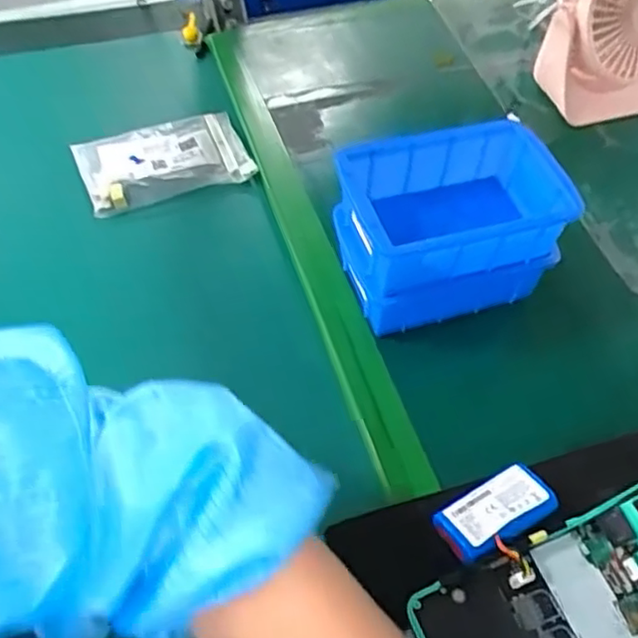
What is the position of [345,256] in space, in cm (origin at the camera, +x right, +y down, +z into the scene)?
(2.0, -4.6, 48.4)

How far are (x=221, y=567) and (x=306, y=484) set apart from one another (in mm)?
54

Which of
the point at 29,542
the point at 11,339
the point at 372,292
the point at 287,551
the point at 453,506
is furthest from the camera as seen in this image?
the point at 372,292

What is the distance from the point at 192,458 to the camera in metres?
0.28

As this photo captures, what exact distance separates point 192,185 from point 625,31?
38.9cm

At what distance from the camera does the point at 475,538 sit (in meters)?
0.37

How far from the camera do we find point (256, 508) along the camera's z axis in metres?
0.28

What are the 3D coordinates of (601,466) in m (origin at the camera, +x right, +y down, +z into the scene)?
(0.184, 0.096, 0.430)

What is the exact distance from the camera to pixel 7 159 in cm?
71.3

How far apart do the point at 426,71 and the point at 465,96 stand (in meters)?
0.04

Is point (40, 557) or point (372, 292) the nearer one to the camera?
point (40, 557)

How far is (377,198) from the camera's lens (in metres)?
0.48

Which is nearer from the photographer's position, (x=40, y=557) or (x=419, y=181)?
(x=40, y=557)

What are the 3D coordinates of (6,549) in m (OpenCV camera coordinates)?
(-0.113, 0.083, 0.239)

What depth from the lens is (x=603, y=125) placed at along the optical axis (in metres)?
0.61

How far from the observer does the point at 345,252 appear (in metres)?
0.48

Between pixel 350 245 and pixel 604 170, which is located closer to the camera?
pixel 350 245

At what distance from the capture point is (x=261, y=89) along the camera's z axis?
63.6 centimetres

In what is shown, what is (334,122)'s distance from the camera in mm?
624

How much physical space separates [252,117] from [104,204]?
17.6 cm

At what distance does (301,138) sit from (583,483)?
37.3 centimetres

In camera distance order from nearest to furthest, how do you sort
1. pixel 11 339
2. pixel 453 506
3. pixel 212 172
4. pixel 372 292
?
pixel 11 339
pixel 453 506
pixel 372 292
pixel 212 172

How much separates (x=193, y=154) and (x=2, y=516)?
0.39 metres
